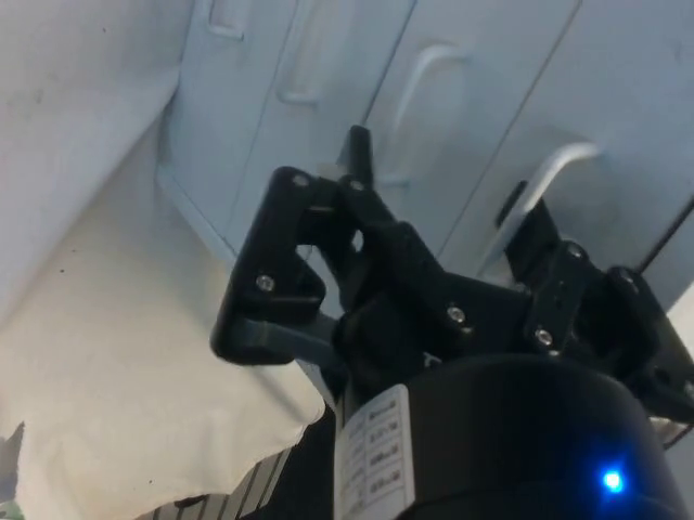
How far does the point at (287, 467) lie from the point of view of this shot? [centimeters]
Approximately 105.6 centimeters.
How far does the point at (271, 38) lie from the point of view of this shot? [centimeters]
Approximately 37.4 centimeters.
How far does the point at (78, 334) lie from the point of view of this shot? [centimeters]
Approximately 56.3 centimeters.
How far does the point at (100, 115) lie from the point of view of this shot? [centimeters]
Approximately 43.1 centimeters.
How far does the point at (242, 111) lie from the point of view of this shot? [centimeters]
Approximately 40.6 centimeters.
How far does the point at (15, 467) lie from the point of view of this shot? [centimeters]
Approximately 59.9 centimeters.
